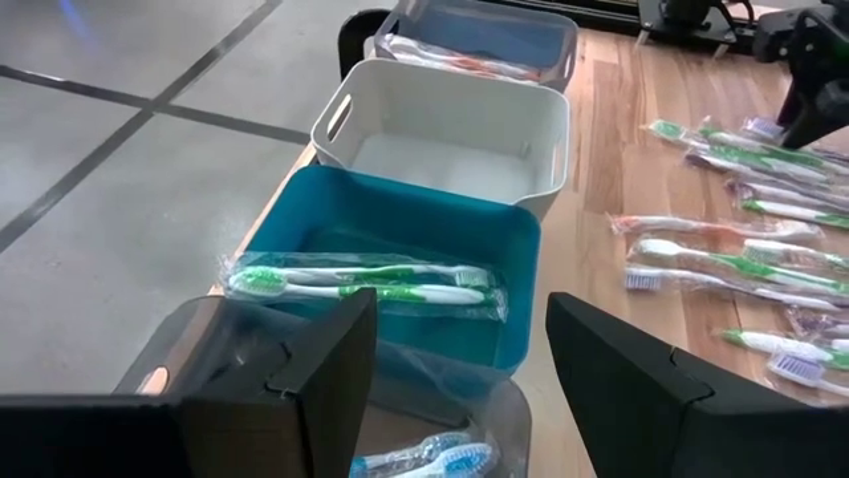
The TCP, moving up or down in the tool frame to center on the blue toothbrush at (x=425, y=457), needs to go 14.0 cm down.
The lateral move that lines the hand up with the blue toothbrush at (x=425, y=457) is 1.2 cm left.
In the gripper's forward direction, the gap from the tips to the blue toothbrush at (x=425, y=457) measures 8.9 cm.
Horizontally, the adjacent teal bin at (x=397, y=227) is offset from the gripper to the left.
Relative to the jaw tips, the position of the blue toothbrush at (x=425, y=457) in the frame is lower.
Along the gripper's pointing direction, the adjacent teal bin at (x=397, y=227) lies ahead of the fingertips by 23.3 cm.
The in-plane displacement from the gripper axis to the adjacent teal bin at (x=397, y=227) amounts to 3.5 cm left and 5.1 cm down.
